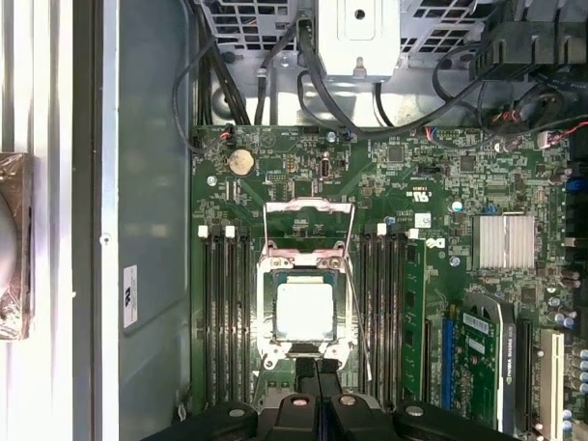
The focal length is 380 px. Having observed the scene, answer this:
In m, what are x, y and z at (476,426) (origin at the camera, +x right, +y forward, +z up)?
(0.047, 0.097, -0.053)

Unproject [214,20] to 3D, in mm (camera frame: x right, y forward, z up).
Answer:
(-55, 266, 138)

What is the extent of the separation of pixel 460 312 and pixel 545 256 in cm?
9.2

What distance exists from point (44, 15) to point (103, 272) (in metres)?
0.295

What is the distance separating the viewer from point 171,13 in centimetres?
25.6

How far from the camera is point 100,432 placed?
15.4cm

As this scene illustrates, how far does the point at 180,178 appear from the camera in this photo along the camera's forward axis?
28.3 cm

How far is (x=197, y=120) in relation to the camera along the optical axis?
31.8 cm

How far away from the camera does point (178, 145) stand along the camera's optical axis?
0.276 m

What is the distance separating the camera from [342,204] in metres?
0.299

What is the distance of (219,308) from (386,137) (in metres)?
0.187

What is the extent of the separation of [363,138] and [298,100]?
0.068 m

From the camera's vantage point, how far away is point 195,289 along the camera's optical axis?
0.303m

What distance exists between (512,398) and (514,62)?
0.209 metres

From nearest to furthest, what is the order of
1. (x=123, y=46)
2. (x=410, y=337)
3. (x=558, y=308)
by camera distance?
(x=123, y=46)
(x=410, y=337)
(x=558, y=308)

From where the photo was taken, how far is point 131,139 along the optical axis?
18.8 centimetres

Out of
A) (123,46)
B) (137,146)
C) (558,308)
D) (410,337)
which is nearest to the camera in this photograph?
(123,46)

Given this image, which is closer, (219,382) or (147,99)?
(147,99)

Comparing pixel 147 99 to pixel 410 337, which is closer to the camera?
pixel 147 99

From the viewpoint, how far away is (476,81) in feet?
0.863

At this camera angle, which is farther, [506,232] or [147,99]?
[506,232]

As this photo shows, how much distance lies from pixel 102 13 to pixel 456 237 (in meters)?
0.275

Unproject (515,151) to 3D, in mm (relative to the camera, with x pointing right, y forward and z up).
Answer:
(178, 307, 55)
